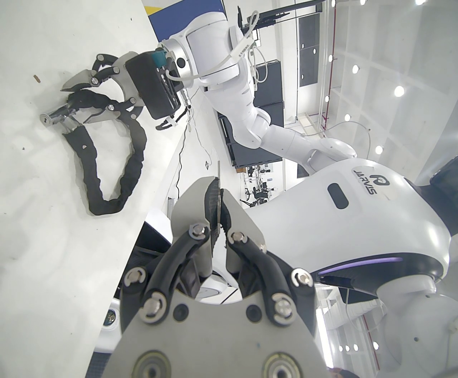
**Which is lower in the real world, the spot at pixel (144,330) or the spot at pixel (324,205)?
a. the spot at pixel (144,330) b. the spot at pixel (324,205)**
a.

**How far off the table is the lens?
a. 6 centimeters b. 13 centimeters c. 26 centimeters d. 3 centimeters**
c.

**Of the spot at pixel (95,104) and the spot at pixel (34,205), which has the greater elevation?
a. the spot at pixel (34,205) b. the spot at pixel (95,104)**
b.

